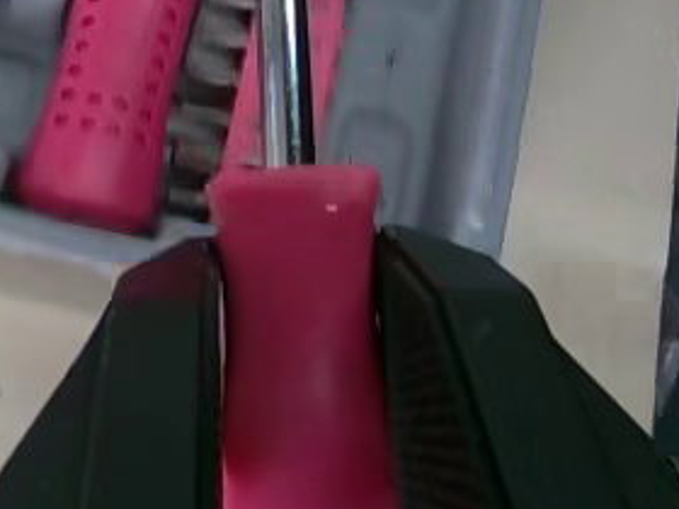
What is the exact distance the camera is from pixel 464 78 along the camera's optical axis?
18.2 centimetres

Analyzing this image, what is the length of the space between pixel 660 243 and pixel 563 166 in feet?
0.087

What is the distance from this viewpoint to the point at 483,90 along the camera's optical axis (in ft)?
0.580

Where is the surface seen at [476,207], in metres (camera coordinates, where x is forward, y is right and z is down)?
(0.173, 0.024, -0.008)

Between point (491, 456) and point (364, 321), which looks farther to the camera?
point (364, 321)

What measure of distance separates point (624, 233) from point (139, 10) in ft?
0.361

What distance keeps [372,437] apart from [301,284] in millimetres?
17

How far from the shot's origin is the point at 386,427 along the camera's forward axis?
3.78 inches

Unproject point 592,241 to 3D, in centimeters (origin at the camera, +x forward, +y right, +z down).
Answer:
(20.3, 5.2, -0.3)

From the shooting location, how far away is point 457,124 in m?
0.180

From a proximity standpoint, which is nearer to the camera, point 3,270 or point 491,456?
point 491,456

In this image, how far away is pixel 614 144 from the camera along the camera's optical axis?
0.678 ft

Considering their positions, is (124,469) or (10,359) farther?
(10,359)

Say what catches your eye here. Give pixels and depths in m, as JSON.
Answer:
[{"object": "screwdriver", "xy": [299, 415], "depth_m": 0.093}]

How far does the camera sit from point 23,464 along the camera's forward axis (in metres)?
0.065

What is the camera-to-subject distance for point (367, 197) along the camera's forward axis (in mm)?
94

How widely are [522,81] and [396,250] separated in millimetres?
96

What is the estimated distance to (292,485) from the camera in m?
0.094
